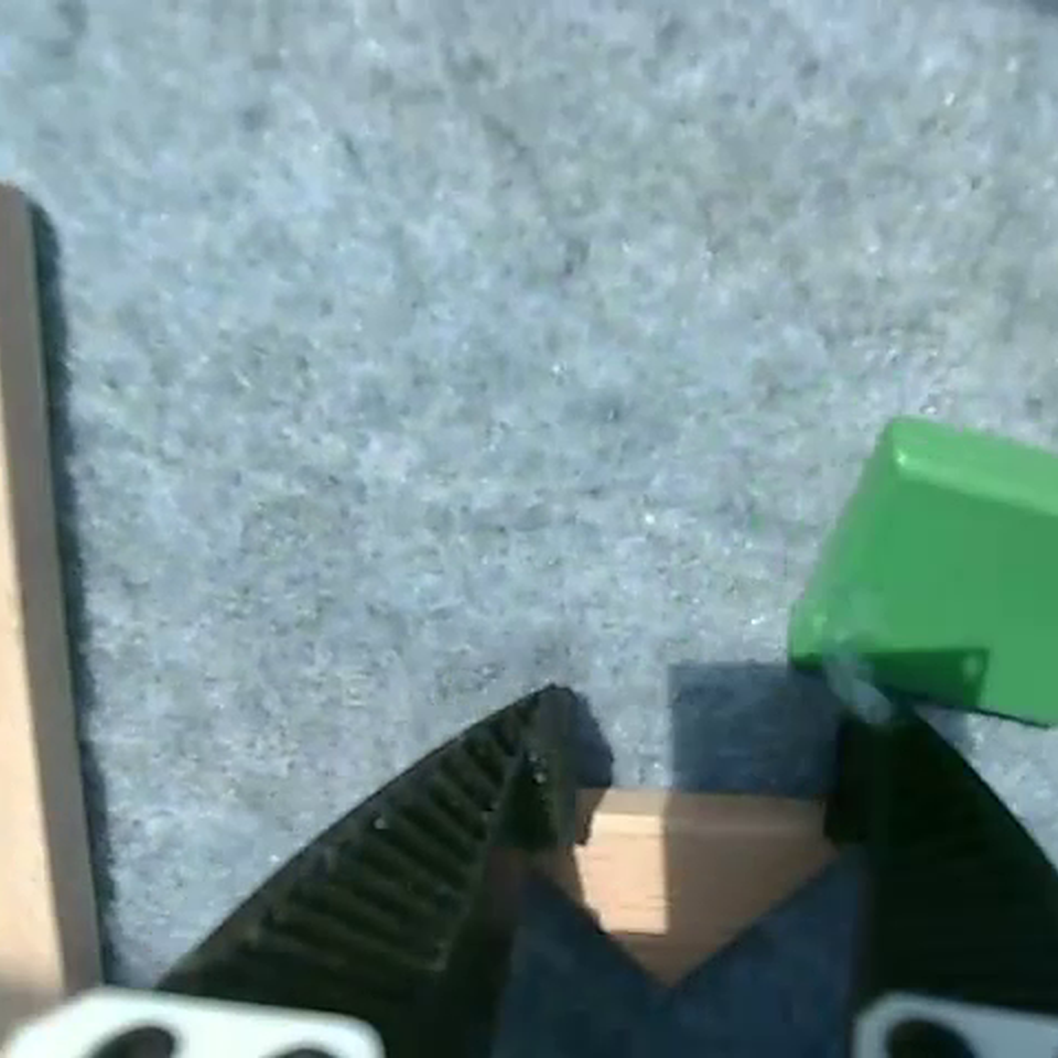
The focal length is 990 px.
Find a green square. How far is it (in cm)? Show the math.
Pixel: (995, 571)
Edges: (978, 708), (1047, 452)
Apparent span = √((1047 − 978)² + (708 − 452)²) = 265 px
Actual span ≈ 3.1 cm
Depth = focal length × actual span / apparent span = 990 × 3.1 / 265 = 11.6 cm
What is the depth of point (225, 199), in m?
0.11
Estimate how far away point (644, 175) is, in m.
0.11
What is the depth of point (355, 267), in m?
0.11
